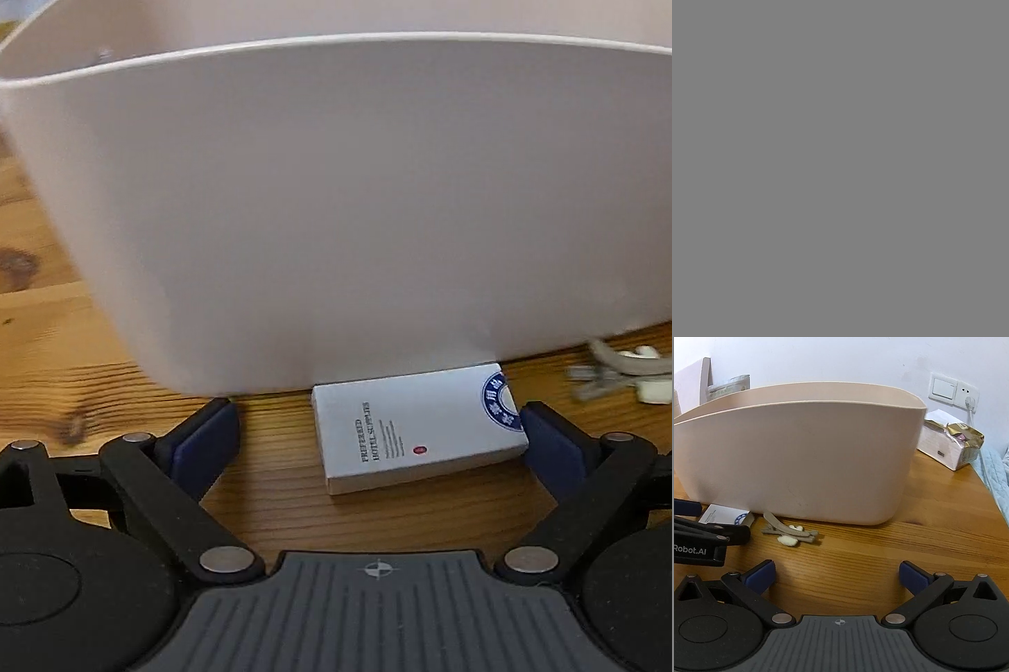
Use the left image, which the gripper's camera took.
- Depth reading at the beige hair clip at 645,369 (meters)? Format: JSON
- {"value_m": 0.163}
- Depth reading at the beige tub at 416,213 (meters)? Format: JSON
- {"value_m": 0.107}
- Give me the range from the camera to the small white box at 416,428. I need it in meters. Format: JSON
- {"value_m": 0.145}
